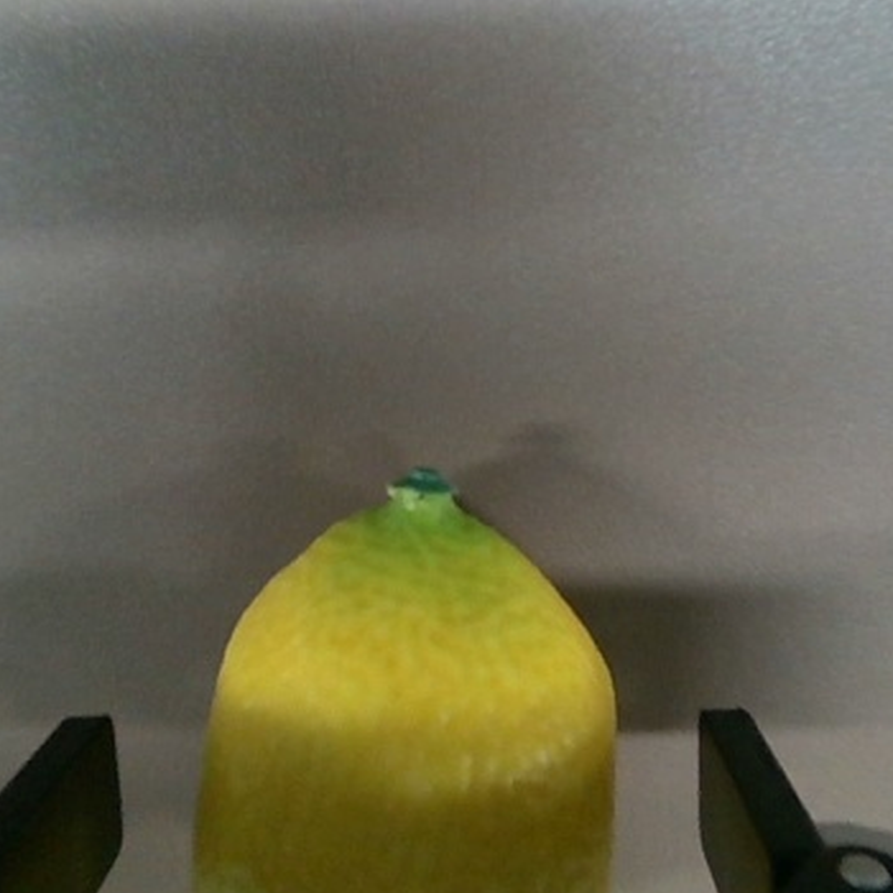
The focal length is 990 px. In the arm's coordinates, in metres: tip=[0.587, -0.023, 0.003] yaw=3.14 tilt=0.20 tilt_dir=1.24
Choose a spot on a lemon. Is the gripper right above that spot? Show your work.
Lemon: at (404, 802)
Where the gripper would land: (416, 692)
Error right in the image ≈ 0.005 m
Error up in the image ≈ 0.022 m, ignoring height (the point only appears below the landing spot because of the viewpoint)
Image right, in the arm's axes = (cos(yaw), sin(yaw)) = (cos(3.14), sin(3.14)) = (-1.000, 0.002)
Image up, in the arm's axes = (-sin(yaw), cos(yaw)) = (-0.002, -1.000)
Move = error right · image right + error up · image up = 0.005 · (-1.000, 0.002) + 0.022 · (-0.002, -1.000) = (-0.005, -0.022) m
Target = tip + move = (0.587, -0.023) + (-0.005, -0.022) = (0.582, -0.045) m
Distance to move = √((-0.005)² + (-0.022)²) = 0.023 m
Lined up (within 0.02 m)? 0.023 ≥ 0.02, so no
